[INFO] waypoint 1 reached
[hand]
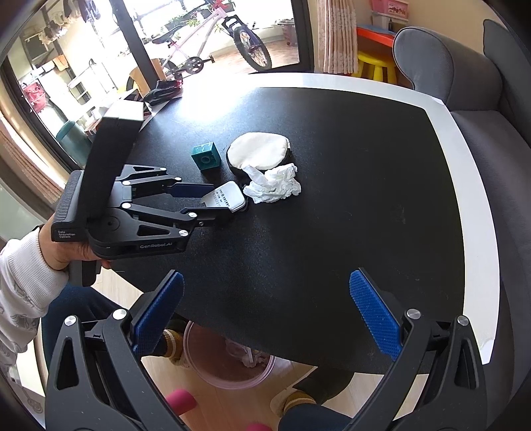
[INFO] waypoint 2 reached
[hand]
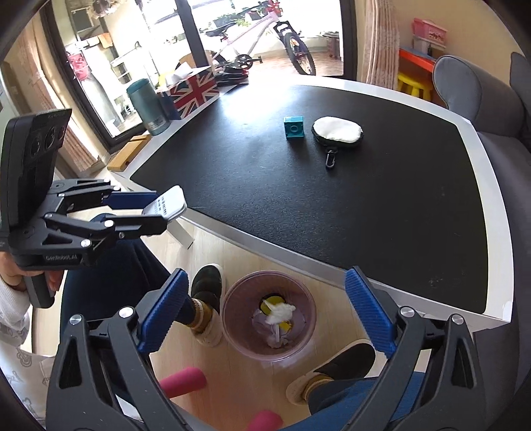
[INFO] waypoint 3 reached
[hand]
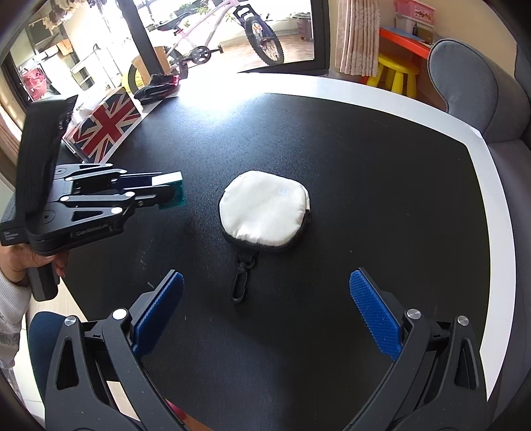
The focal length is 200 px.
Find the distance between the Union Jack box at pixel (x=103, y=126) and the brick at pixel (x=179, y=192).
32.3 cm
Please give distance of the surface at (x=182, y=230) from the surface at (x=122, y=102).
36.5 cm
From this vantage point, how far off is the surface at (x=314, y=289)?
15.7 cm
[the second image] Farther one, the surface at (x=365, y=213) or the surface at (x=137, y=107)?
the surface at (x=137, y=107)
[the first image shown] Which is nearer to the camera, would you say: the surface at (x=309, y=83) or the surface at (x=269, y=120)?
the surface at (x=269, y=120)
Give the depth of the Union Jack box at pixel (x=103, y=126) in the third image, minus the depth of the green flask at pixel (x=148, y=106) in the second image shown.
-9.2 cm
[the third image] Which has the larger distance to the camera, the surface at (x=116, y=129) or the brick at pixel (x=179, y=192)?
the surface at (x=116, y=129)
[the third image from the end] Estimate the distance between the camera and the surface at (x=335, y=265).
18.1 cm
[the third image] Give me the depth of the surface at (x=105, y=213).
11.4 cm
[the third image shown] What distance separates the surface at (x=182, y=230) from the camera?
20.4 cm
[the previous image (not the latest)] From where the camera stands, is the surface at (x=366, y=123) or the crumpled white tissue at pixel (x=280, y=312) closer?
the surface at (x=366, y=123)
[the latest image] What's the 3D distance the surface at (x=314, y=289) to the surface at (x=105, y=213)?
17.3 cm
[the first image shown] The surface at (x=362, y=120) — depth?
27.9 cm
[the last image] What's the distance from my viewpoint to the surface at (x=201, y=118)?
30.6 cm
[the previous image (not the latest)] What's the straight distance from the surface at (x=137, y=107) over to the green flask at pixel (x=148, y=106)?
2.8 cm
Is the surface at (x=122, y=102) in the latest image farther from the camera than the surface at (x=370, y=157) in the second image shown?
yes
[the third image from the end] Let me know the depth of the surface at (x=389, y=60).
82.2 cm
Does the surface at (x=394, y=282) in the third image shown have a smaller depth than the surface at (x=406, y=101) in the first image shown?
yes
